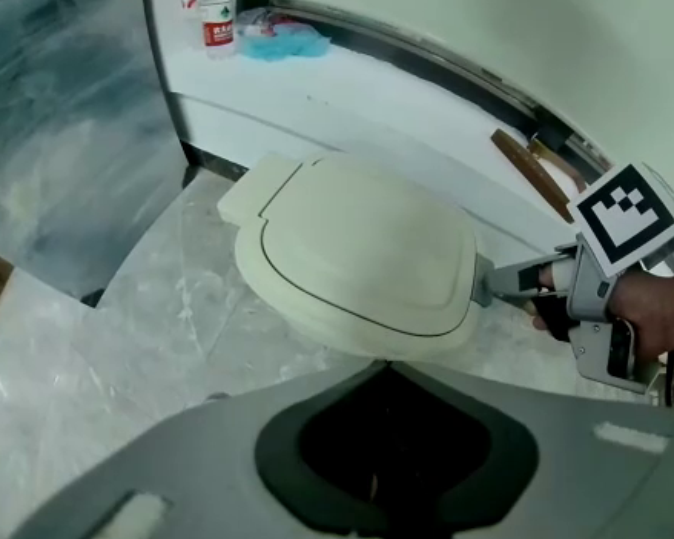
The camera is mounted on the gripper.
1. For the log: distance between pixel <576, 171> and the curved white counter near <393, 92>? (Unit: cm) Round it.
53 cm
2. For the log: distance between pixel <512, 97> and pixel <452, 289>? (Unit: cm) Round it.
61 cm
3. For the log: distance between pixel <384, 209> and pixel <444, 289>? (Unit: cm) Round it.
11 cm
